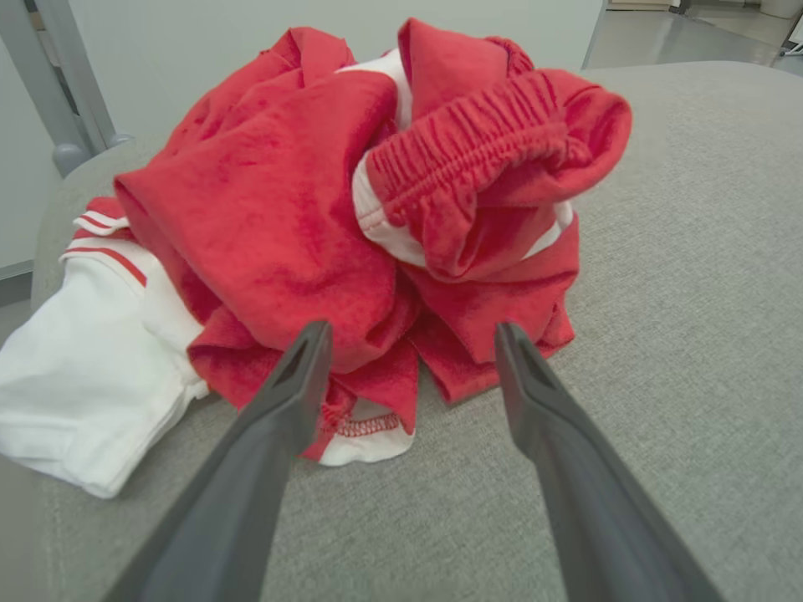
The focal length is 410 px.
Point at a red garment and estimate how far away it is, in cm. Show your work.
Position in the image: (236, 201)
Opposite edges: (198, 319), (598, 88)
Apparent size = √((598 - 198)² + (319 - 88)²) = 462 px
True size ≈ 15.4 cm
Depth = focal length × true size / apparent size = 410 × 15.4 / 462 = 13.7 cm
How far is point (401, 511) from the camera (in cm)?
13.8
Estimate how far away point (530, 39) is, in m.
0.827
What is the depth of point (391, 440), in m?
0.150
